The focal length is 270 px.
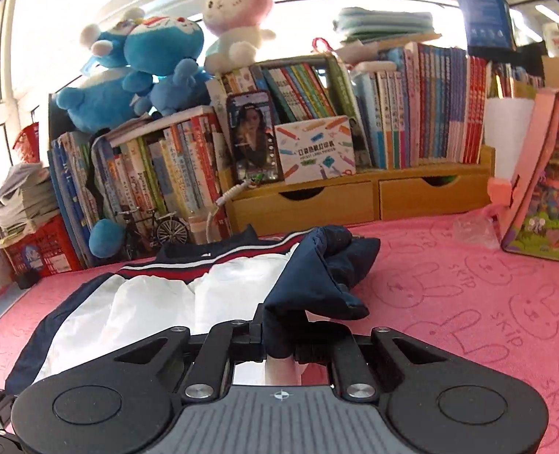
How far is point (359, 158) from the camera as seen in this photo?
0.46m

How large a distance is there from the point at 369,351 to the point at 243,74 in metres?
0.48

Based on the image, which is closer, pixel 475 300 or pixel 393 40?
pixel 475 300

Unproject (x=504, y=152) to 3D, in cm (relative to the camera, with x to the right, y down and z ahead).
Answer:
(39.5, -14.0, 35.2)

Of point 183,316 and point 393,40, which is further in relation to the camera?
point 393,40

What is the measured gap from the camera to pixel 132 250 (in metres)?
0.50

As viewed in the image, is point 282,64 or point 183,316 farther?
point 282,64

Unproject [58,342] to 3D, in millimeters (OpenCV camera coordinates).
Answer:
(-266, 131, 227)

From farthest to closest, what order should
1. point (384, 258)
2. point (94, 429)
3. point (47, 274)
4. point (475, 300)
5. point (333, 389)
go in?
point (47, 274)
point (384, 258)
point (475, 300)
point (333, 389)
point (94, 429)

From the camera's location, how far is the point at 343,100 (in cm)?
44.4

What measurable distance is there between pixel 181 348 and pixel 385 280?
0.927 feet

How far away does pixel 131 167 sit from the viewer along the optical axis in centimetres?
47.0

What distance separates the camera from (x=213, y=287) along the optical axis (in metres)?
0.27

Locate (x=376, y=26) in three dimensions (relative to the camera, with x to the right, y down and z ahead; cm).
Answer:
(17.6, -37.5, 38.5)

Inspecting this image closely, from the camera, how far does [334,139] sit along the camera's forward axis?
40.6 centimetres

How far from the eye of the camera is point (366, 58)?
398 mm

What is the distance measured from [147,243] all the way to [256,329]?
1.585 ft

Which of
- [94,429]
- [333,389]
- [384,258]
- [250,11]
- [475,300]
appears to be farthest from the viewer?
[250,11]

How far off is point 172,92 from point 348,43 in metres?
0.33

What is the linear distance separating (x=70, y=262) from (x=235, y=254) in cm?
43.2

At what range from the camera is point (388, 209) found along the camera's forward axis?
1.422 feet

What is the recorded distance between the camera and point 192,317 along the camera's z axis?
274mm

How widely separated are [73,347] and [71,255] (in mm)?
343
